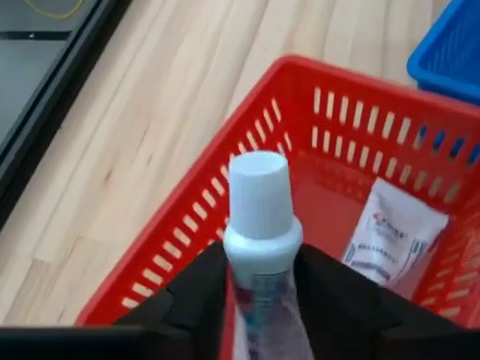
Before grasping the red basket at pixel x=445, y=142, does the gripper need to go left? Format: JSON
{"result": false}
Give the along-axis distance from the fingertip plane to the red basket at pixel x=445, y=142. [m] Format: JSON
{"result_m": 0.042}
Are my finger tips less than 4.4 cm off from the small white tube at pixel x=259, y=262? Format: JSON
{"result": true}
